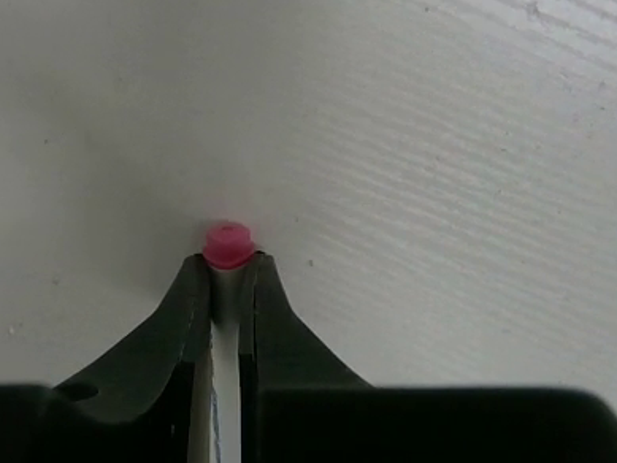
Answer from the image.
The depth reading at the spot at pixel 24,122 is 14.4cm.
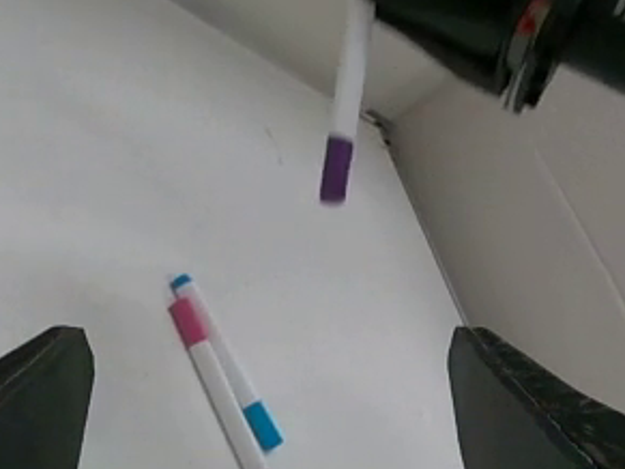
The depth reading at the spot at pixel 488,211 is 100.1cm.
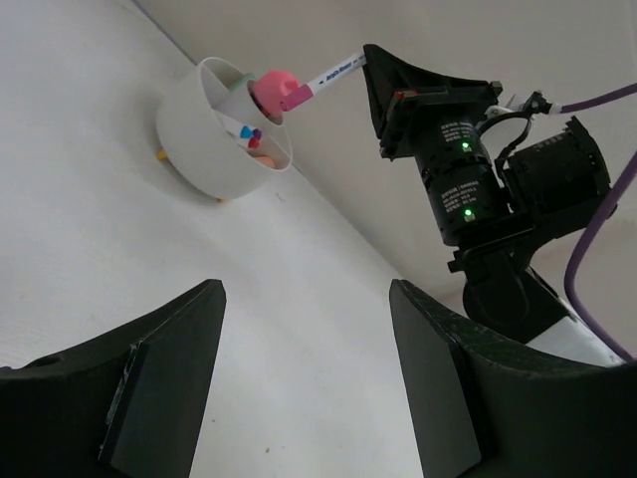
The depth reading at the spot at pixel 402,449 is 58.0cm.
